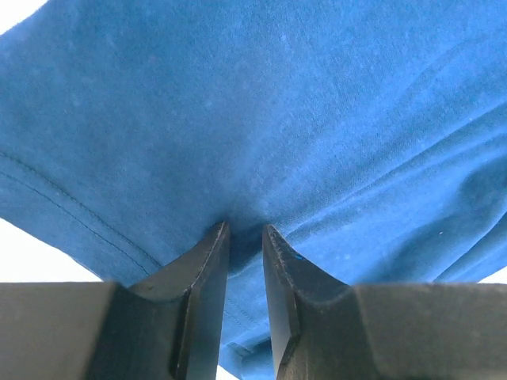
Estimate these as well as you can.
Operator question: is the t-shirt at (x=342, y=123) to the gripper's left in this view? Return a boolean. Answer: false
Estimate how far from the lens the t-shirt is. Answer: 12.6cm
